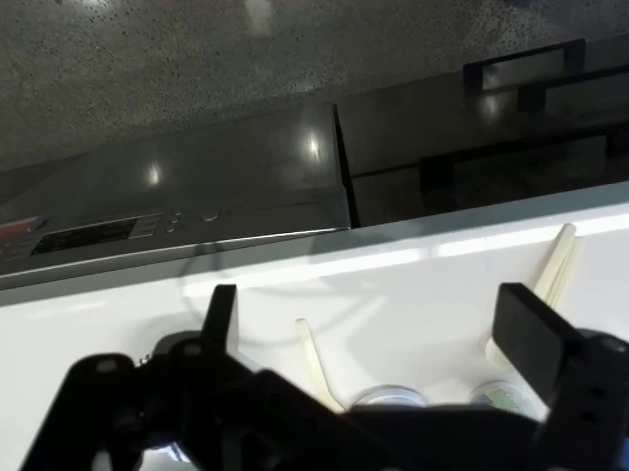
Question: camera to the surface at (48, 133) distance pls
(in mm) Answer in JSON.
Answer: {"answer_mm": 1227}

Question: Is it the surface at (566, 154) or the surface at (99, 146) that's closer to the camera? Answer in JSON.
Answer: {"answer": "surface at (566, 154)"}

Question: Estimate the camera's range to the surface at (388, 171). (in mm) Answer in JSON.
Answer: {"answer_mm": 578}

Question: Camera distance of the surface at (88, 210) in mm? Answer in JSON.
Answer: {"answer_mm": 632}

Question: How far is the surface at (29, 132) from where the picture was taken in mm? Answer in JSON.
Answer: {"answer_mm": 1224}

